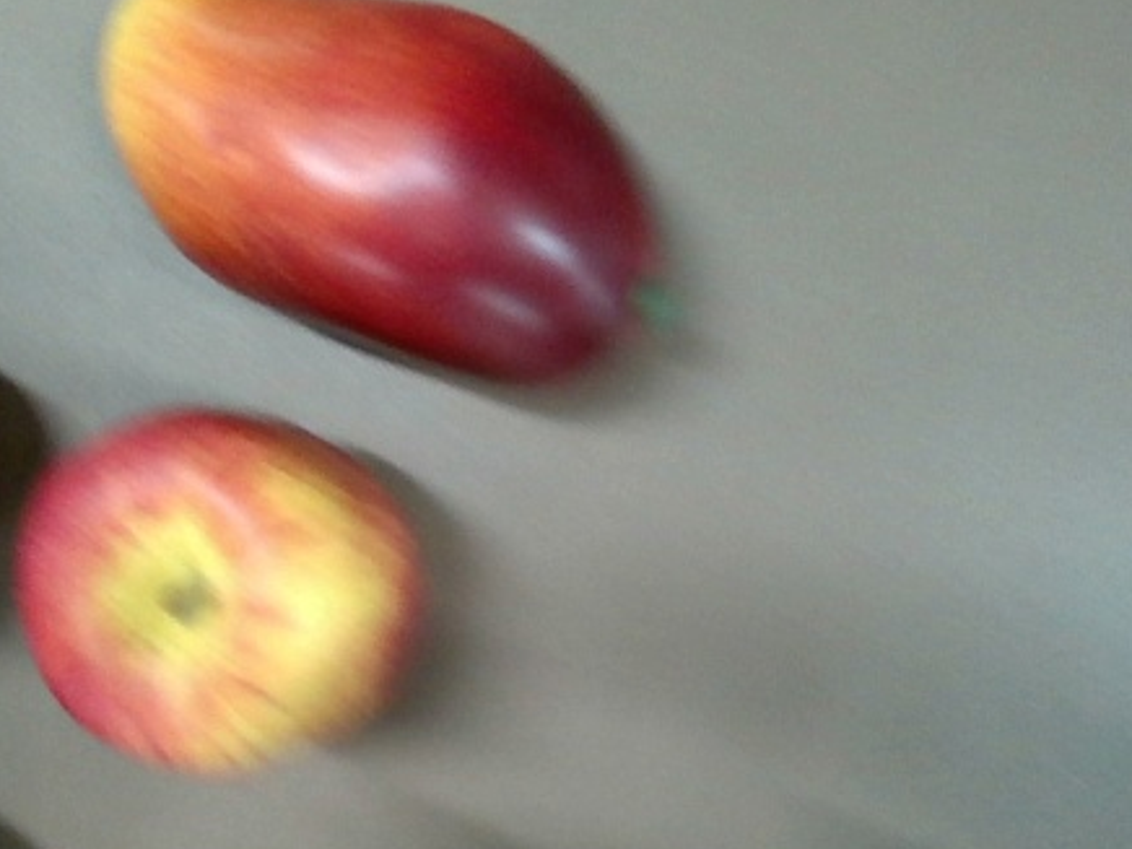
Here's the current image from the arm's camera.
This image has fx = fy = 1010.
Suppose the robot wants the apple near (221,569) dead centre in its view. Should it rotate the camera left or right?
Left

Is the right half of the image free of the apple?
Yes

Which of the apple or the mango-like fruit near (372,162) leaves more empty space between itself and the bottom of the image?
The mango-like fruit

